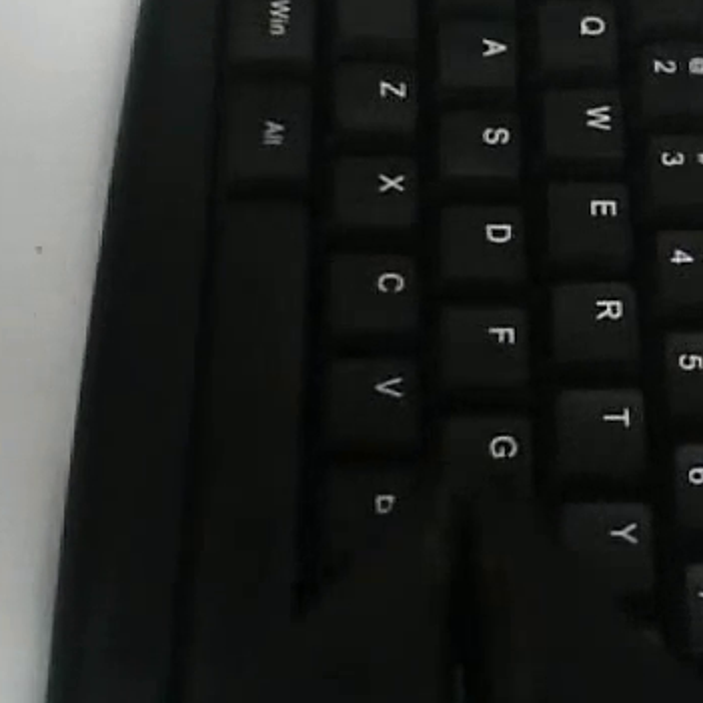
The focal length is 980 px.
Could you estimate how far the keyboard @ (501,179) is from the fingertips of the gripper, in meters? ~0.081 meters
